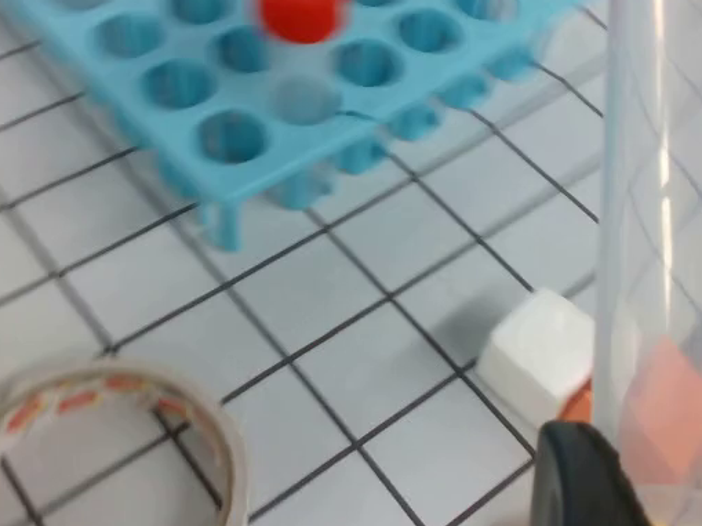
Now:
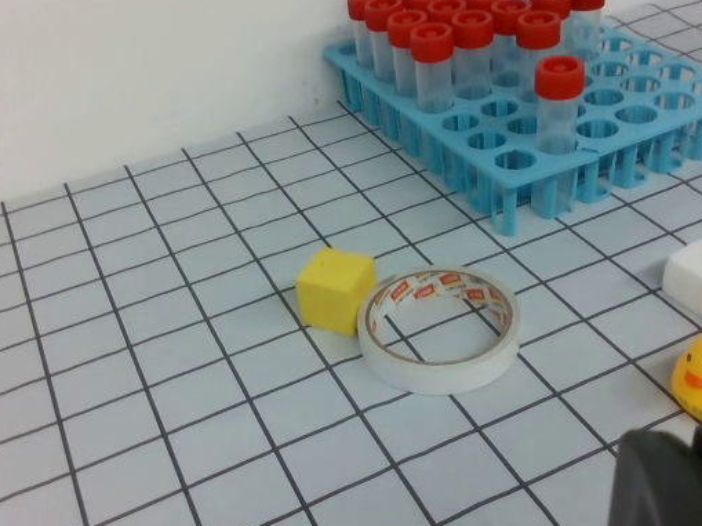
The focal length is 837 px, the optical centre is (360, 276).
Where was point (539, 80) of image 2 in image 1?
[269, 6]
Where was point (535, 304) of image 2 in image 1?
[276, 413]
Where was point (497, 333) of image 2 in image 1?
[213, 498]
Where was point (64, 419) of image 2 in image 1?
out of view
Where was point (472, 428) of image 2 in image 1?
out of view
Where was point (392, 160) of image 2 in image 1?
[24, 70]
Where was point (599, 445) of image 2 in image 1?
out of view
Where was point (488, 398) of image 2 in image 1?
out of view
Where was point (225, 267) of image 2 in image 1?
out of view
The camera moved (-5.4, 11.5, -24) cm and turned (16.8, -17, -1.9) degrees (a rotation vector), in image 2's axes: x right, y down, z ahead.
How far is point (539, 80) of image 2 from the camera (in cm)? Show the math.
Match in image 1: (269, 6)
Lens distortion: small
Corrected for the turn = (269, 6) rotated by (-16.8, 17, 1.9) degrees = (524, 261)
Shift in y = 261 - 80 = 181 px
Pixels from centre = 261 - 276 = -15 px
Depth = (focal length * move down - pixels from centre * move ahead) / shift = (837 * 11.5 - (-15) * (-24)) / 181 = (9625.5 - 360) / 181 = 9265.5 / 181 = 51.2 cm
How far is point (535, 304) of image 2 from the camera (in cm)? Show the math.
Match in image 1: (276, 413)
Lens distortion: small
Corrected for the turn = (276, 413) rotated by (-16.8, 17, 1.9) degrees = (523, 693)
Shift in y = 693 - 304 = 389 px
Pixels from centre = 693 - 276 = 417 px
Depth = (focal length * move down - pixels from centre * move ahead) / shift = (837 * 11.5 - 417 * (-24)) / 389 = (9625.5 - (-10008)) / 389 = 19633.5 / 389 = 50.5 cm
